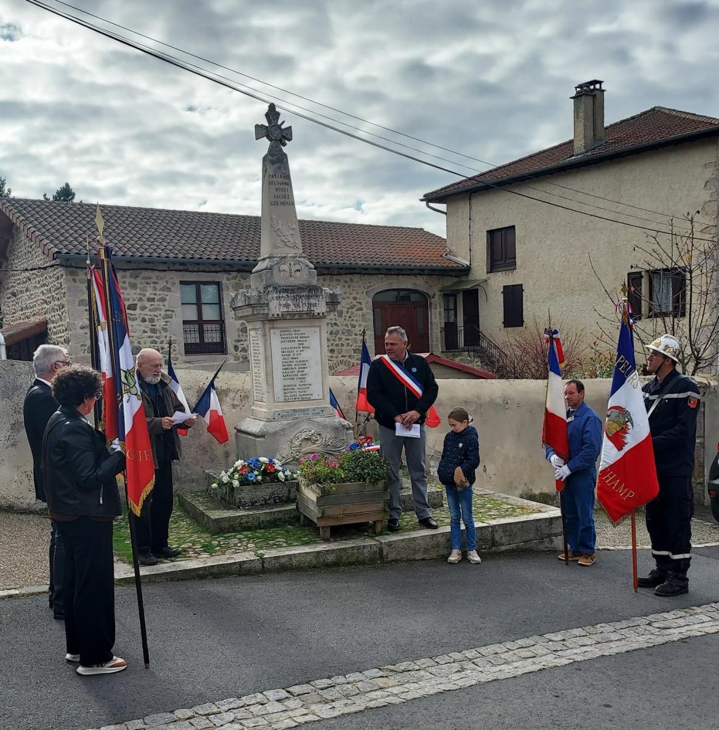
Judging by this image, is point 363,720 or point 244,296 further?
point 244,296

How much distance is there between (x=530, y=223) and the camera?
22484 millimetres

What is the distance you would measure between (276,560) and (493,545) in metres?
2.12

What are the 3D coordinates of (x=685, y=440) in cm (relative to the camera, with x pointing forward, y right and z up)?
(556, 252, -58)

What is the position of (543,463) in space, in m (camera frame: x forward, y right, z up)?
(10.19, 2.61, -1.40)

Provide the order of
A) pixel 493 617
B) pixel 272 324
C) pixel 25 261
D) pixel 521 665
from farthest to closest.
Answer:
pixel 25 261
pixel 272 324
pixel 493 617
pixel 521 665

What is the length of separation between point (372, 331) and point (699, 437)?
1278 cm

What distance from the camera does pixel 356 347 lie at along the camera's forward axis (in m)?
22.2

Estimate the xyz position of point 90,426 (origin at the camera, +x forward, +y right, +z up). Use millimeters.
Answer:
(4199, -1573, -360)

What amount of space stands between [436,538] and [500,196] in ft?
61.5

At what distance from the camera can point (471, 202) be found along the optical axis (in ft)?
80.6

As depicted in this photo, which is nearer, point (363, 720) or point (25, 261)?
point (363, 720)

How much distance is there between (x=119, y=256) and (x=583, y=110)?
13.9 meters

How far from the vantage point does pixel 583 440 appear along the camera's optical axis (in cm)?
639

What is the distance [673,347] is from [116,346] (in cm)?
414

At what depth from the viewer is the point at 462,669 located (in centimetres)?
424

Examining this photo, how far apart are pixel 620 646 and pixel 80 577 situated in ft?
11.0

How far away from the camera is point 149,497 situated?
6.03 m

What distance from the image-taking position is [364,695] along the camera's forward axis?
3.90 metres

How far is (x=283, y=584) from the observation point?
575cm

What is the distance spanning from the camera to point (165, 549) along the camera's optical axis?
6164 millimetres

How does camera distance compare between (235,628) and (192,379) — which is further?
(192,379)

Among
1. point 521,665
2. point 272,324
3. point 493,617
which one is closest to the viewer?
point 521,665
